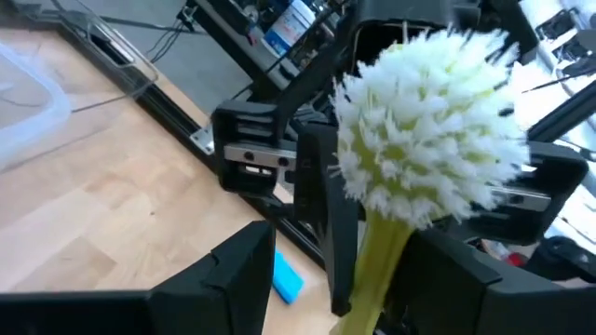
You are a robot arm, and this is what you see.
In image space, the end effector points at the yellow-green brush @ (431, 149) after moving up.
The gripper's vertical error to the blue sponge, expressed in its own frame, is 29 cm down.
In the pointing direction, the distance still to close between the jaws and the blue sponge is 31 cm.
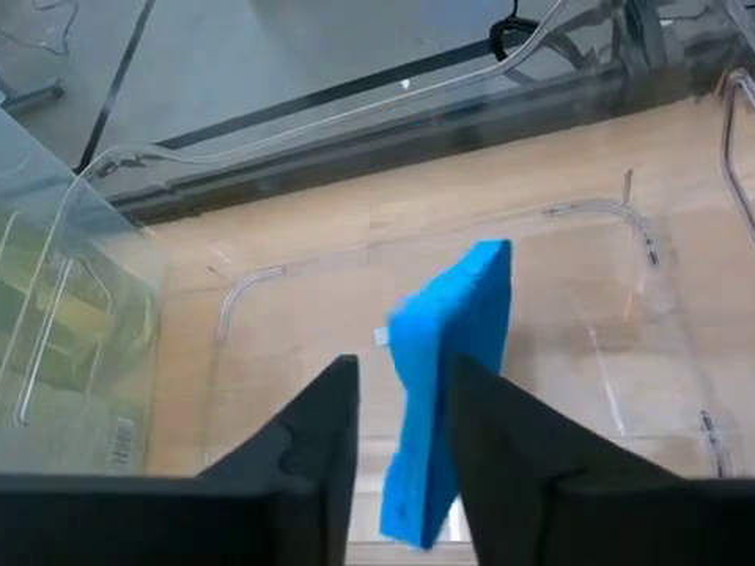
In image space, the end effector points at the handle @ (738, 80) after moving up.
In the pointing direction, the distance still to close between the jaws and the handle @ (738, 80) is 15 cm.
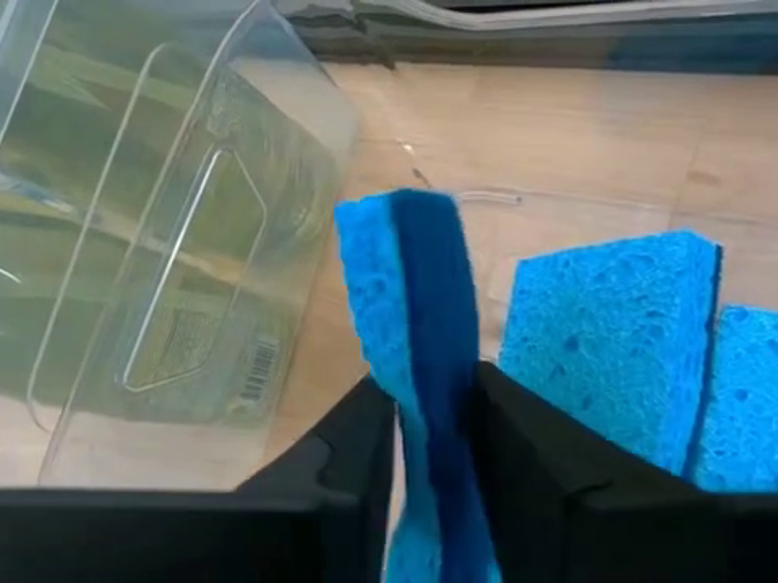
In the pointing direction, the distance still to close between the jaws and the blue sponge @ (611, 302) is 3 cm.
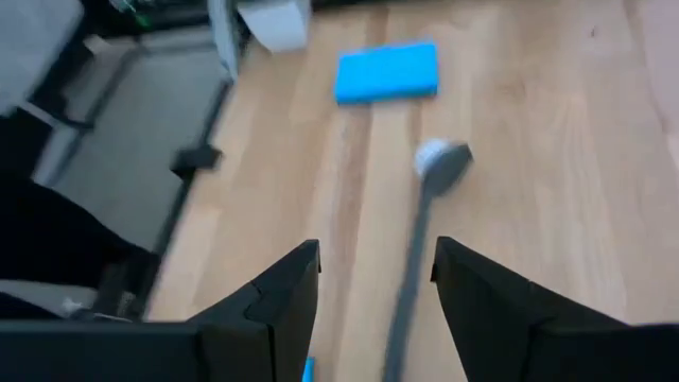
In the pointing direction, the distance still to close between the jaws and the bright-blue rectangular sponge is 27 cm.
